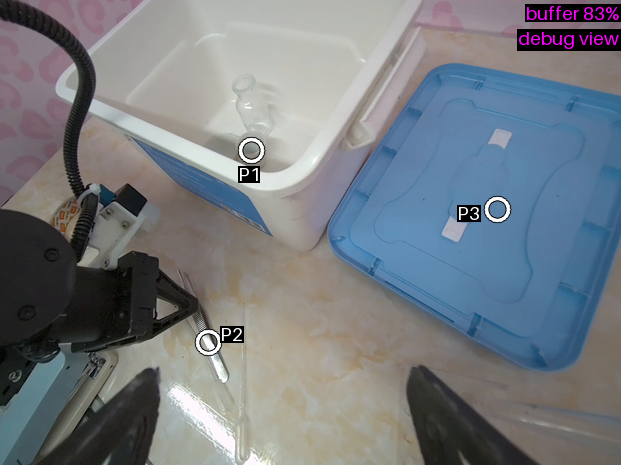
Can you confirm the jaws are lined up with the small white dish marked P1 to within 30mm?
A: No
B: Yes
A
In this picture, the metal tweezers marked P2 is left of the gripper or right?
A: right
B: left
B
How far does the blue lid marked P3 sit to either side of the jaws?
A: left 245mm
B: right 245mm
B
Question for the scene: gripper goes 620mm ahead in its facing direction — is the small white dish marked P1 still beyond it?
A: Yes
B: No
B
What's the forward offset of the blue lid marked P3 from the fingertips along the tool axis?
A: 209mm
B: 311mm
A
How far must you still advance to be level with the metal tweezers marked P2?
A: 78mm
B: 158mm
B
